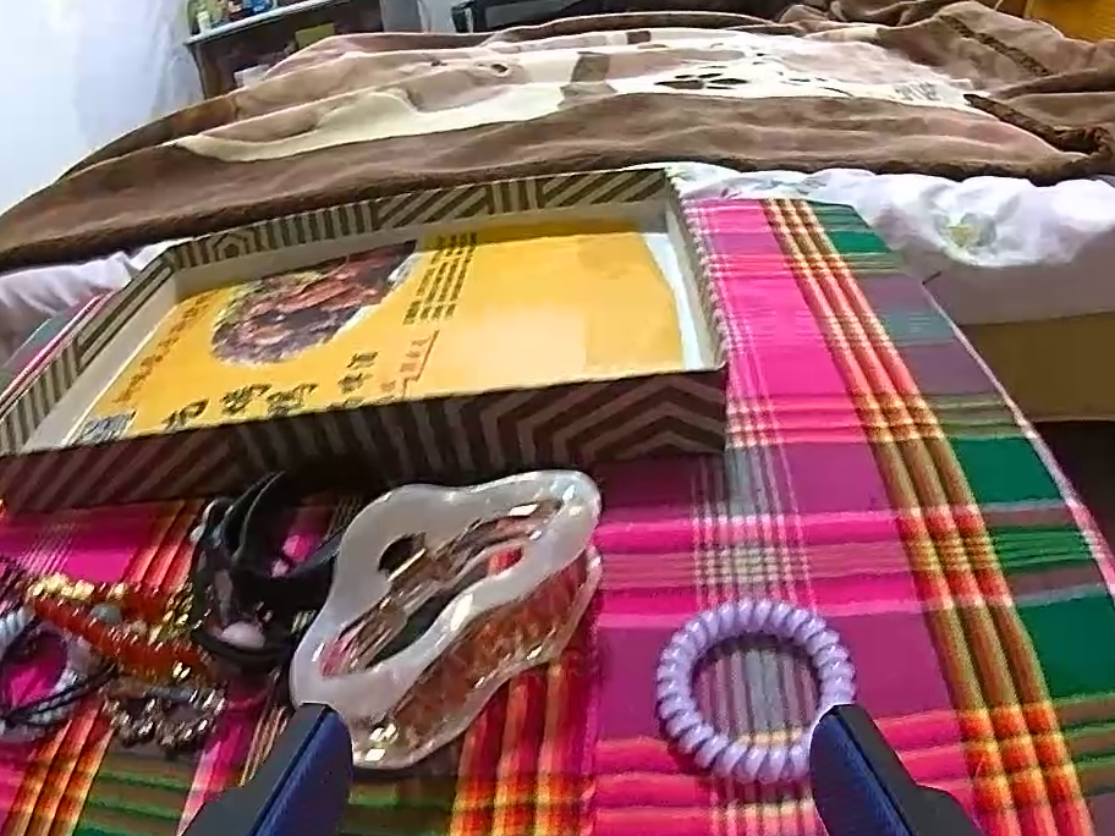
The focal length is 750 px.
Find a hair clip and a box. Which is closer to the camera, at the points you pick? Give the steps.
Hair clip: pixel (461, 588), depth ≈ 18.4 cm
Box: pixel (597, 423), depth ≈ 24.7 cm
Comparison: 18.4 < 24.7
Closer to the camera: hair clip
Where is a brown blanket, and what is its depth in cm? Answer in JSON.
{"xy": [917, 86], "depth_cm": 99.3}
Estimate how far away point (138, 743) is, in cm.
18.9
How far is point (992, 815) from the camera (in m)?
0.15
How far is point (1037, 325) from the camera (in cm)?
60.9
